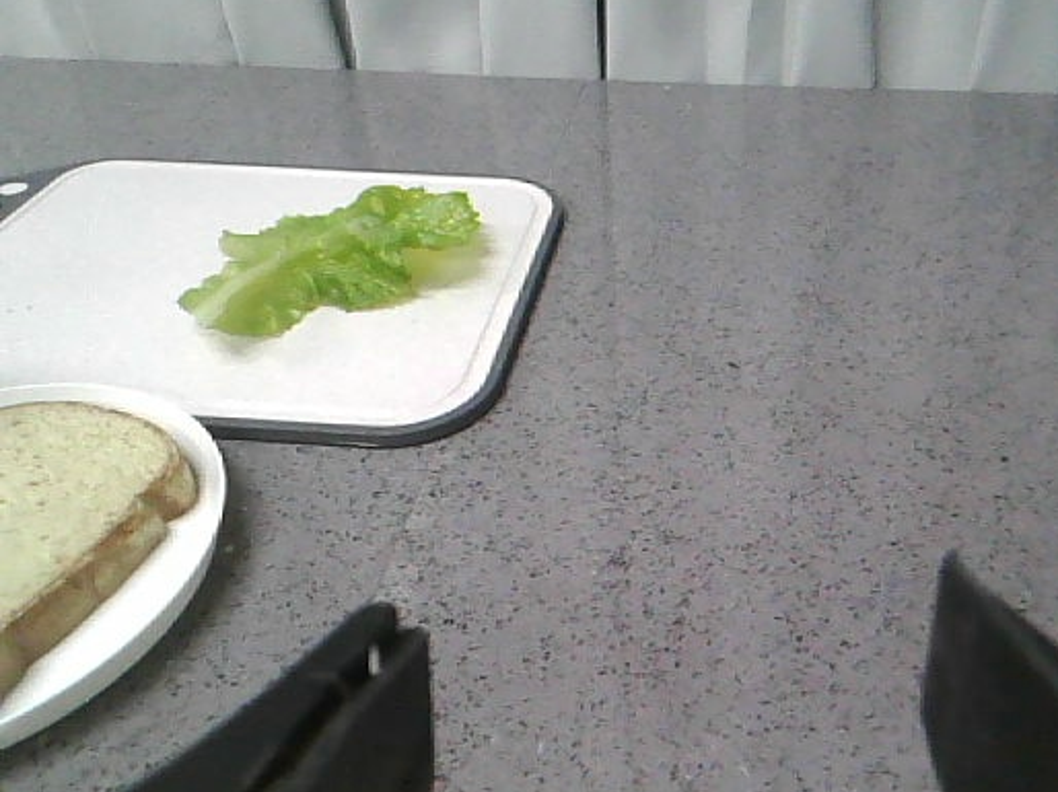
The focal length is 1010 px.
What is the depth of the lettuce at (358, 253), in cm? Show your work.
Actual span ≈ 15.0 cm
Opposite edges: (182, 308), (477, 216)
Span in the image = √((477 − 182)² + (308 − 216)²) = 309 px
Distance = focal length × actual span ÷ span in the image = 1010 × 15.0 ÷ 309 = 49.0 cm
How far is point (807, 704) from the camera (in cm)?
32.8
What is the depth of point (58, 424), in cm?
40.6
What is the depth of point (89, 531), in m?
0.358
